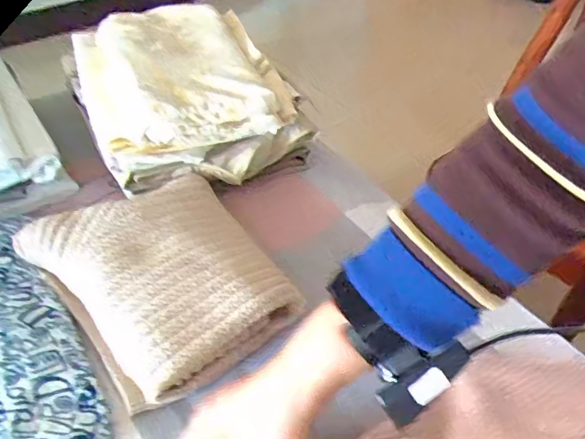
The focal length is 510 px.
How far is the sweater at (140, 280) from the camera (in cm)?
48.9
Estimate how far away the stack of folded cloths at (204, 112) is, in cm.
65.8
